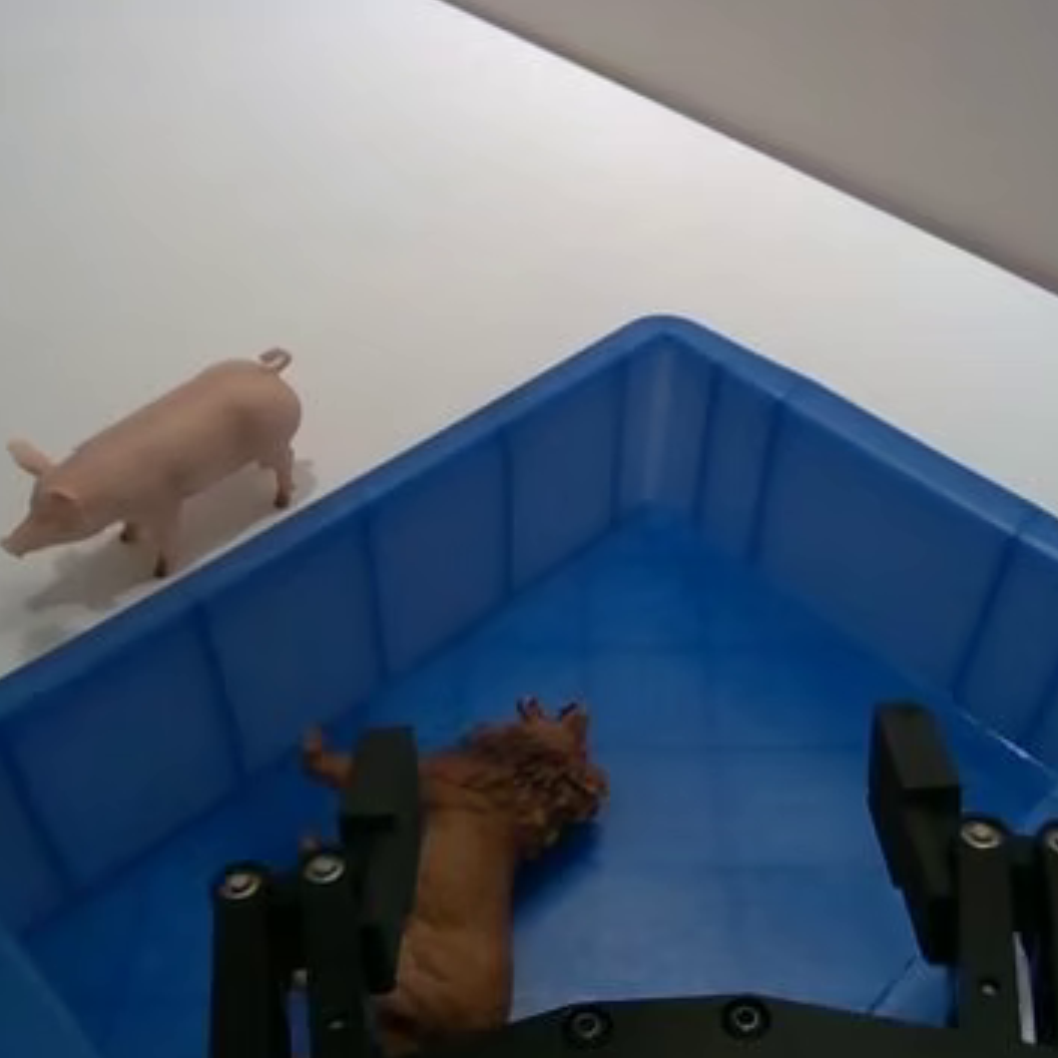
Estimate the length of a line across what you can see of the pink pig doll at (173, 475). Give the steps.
Physical span ~ 8.9 cm
Endpoints: (1, 542), (298, 428)
Span in pixels = sqrt((298 - 1)**2 + (542 - 428)**2) = 318 px
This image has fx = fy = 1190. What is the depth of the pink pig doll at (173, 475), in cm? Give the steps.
Distance from the camera = focal length * physical span / span in pixels = 1190 * 8.9 / 318 = 33.3 cm
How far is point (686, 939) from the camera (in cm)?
28.0
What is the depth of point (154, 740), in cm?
26.9
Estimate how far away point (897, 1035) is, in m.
0.11
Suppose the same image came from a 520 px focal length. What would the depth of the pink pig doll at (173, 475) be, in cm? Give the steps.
Distance from the camera = focal length * physical span / span in pixels = 520 * 8.9 / 318 = 14.6 cm
